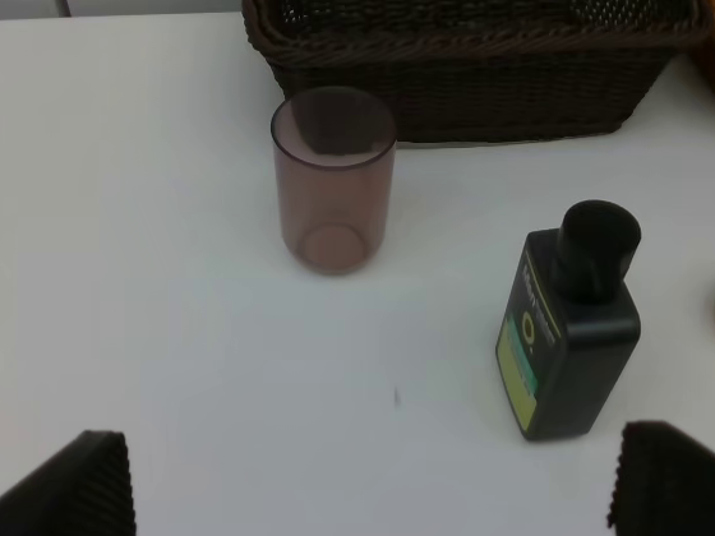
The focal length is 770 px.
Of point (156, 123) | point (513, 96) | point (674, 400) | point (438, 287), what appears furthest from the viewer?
point (156, 123)

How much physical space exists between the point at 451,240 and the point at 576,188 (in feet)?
0.335

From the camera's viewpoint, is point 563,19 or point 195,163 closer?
point 195,163

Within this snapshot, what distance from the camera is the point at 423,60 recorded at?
0.462m

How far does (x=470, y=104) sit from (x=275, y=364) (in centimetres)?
21.7

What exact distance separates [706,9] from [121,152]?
1.288 ft

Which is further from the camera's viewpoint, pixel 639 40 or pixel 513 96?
pixel 513 96

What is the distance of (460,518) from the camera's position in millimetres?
380

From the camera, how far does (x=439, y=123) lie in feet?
1.719

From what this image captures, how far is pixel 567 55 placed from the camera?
47.7cm

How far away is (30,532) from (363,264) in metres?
0.391

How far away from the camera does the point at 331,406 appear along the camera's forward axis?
0.415 metres

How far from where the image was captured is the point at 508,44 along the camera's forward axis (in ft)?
1.519

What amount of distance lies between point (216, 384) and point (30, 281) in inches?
5.31

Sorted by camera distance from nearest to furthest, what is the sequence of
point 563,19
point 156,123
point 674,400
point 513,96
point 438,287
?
1. point 674,400
2. point 438,287
3. point 513,96
4. point 156,123
5. point 563,19

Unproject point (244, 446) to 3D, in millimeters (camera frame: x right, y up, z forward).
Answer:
(-58, -91, 399)

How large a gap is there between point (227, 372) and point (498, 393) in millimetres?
149

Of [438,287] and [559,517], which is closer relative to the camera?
[559,517]

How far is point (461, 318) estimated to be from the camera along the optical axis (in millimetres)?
456

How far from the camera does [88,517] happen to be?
0.105 meters

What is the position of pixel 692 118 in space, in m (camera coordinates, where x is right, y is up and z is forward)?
(0.248, 0.111, 0.581)

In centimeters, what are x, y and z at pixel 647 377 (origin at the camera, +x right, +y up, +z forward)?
(16.2, -6.1, 43.7)

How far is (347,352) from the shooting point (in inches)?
17.23
